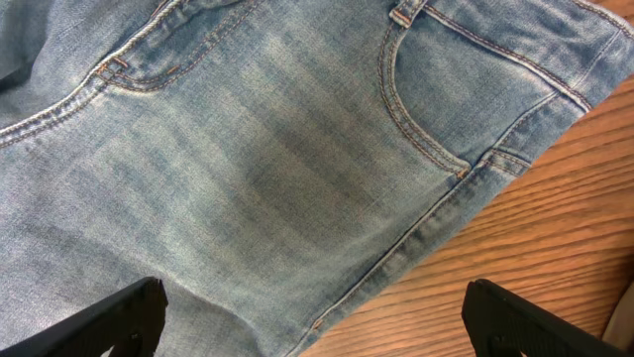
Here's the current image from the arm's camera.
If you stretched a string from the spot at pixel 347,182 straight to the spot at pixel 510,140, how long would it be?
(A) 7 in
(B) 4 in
(B)

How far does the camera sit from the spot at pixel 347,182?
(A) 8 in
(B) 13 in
(A)

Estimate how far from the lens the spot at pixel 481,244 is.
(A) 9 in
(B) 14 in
(A)

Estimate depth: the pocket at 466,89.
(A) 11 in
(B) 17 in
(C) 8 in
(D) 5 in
(C)

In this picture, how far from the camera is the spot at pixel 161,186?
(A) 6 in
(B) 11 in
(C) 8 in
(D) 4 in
(C)

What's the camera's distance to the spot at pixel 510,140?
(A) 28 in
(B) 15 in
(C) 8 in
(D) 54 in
(C)

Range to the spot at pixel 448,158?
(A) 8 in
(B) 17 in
(A)

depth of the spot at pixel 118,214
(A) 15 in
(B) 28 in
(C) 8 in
(C)

